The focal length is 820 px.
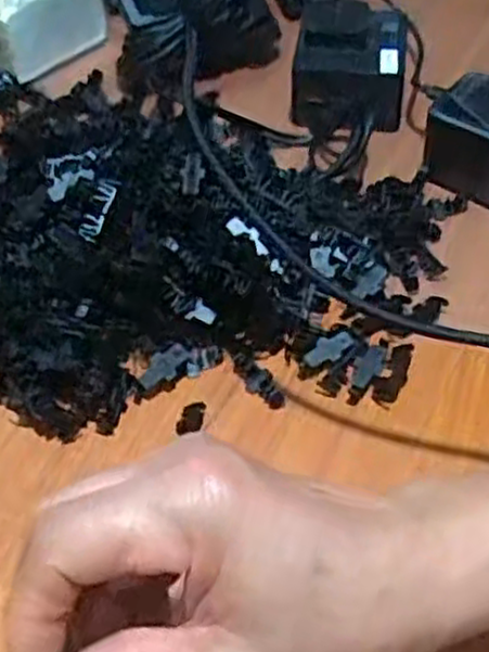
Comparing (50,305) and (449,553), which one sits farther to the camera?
(50,305)

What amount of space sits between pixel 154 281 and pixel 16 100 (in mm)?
234

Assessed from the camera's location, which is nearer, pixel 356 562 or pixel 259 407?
pixel 356 562

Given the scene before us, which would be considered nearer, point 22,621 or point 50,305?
point 22,621

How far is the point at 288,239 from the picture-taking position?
1.446ft

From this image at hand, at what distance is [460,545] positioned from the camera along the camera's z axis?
25.0 cm

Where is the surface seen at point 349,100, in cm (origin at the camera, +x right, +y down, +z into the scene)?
(6.6, -14.3, 51.0)

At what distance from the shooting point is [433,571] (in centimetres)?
24.3

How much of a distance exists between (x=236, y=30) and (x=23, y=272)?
0.24 m

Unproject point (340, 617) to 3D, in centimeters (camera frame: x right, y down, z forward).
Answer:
(2.7, 8.0, 23.2)

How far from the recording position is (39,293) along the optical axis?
16.51 inches

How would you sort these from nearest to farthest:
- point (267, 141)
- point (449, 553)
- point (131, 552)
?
point (131, 552) < point (449, 553) < point (267, 141)

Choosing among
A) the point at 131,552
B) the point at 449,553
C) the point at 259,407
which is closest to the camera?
the point at 131,552

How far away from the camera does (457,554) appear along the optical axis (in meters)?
0.25

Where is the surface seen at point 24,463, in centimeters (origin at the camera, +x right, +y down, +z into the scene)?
(-10.3, 6.4, 39.2)

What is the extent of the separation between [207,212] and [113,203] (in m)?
0.05

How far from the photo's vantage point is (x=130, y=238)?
0.41 meters

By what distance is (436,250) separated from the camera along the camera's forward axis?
1.477 feet

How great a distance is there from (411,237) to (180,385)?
0.15 meters

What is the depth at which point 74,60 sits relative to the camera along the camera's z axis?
1.979 ft

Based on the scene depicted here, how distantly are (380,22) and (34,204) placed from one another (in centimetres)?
25.9

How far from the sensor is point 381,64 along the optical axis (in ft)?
1.65

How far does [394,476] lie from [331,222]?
140 millimetres
